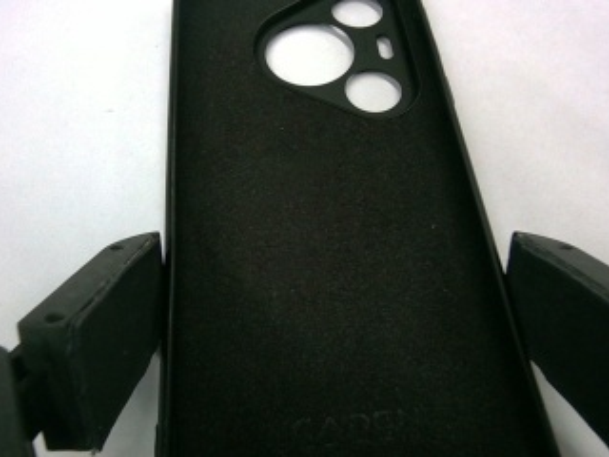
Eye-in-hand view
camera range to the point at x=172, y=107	115 millimeters
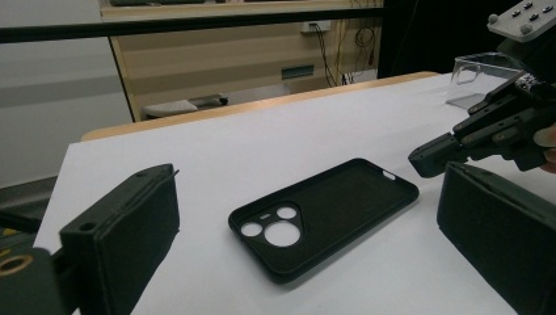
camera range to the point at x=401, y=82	643 millimeters
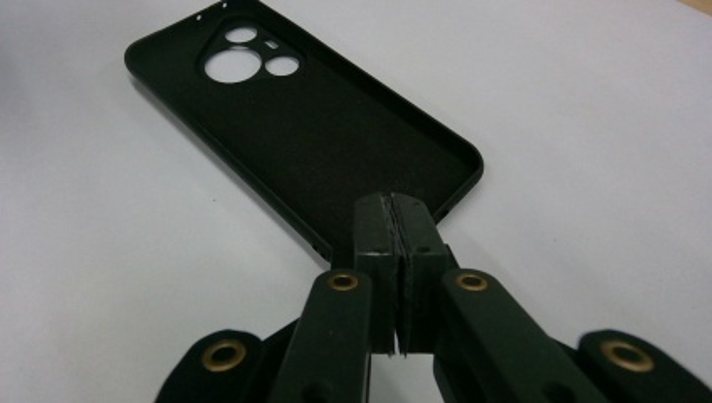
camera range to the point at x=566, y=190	155 millimeters
